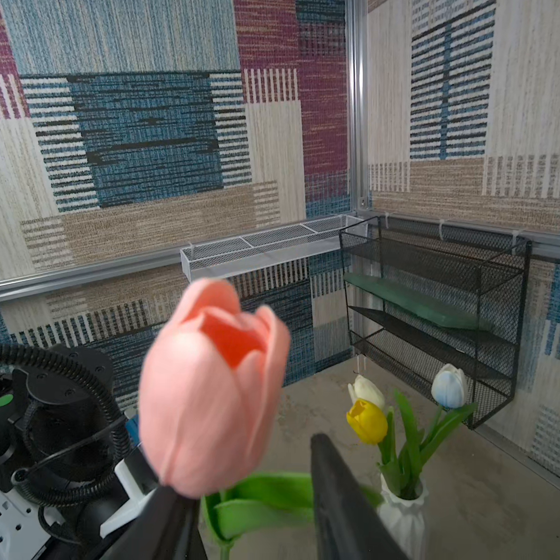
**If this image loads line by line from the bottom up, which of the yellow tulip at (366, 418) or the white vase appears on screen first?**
The white vase.

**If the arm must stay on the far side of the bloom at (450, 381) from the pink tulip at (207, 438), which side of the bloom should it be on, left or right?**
Right.

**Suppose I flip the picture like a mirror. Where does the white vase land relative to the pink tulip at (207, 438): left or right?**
Left.

